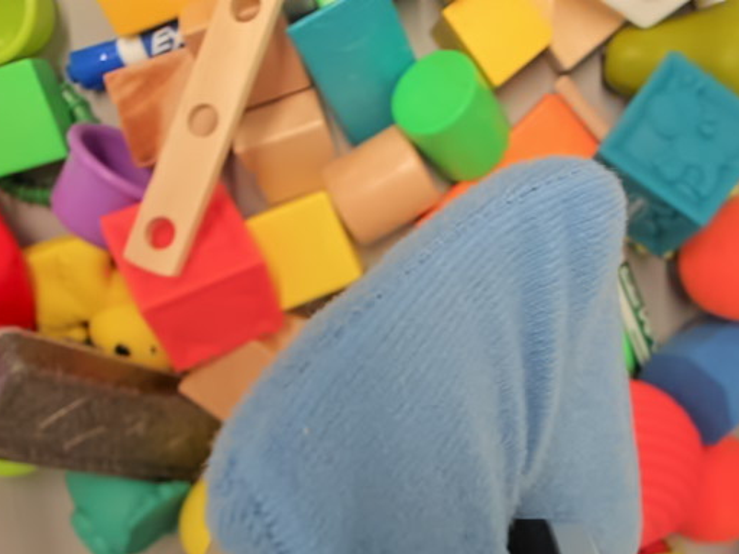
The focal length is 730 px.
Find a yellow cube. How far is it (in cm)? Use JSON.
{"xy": [302, 246], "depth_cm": 34.4}
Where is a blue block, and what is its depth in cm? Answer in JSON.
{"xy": [722, 375], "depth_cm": 34.8}
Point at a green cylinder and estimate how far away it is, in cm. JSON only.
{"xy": [451, 113], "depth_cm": 32.0}
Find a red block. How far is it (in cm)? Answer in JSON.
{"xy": [197, 275], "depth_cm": 30.9}
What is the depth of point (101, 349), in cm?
36.5
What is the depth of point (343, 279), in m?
0.35
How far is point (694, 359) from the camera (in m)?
0.35
